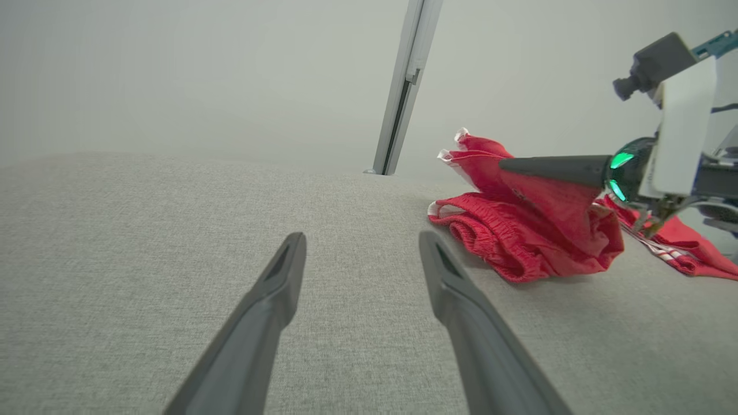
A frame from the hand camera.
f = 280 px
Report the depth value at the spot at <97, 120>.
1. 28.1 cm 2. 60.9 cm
2.
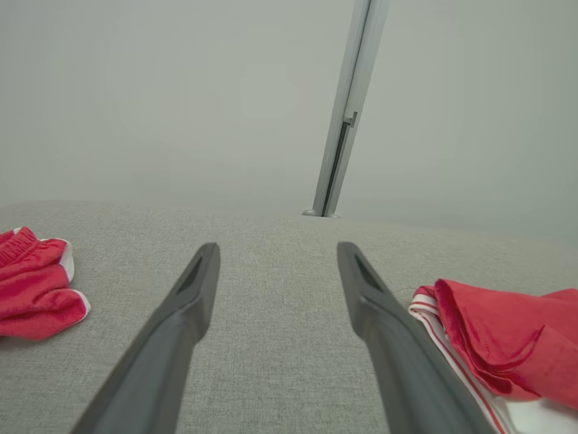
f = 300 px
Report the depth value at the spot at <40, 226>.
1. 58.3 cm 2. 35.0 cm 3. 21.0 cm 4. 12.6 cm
2.
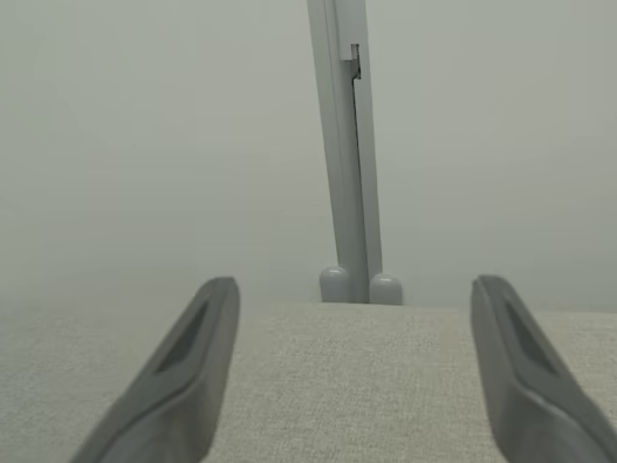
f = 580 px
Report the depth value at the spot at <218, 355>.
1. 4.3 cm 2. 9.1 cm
2.
